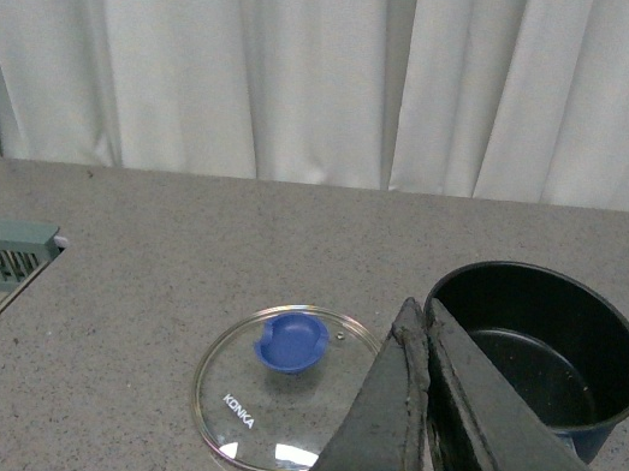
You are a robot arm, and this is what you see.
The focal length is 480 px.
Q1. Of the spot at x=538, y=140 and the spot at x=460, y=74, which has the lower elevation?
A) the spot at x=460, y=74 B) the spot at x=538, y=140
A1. B) the spot at x=538, y=140

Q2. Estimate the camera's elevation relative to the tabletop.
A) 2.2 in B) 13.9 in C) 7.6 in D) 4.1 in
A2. B) 13.9 in

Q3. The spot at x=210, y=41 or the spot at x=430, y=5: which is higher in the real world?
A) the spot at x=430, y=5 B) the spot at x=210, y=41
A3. A) the spot at x=430, y=5

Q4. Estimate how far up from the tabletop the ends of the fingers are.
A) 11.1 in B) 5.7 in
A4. A) 11.1 in

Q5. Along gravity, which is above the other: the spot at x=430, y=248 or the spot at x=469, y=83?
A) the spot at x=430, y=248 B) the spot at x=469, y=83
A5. B) the spot at x=469, y=83

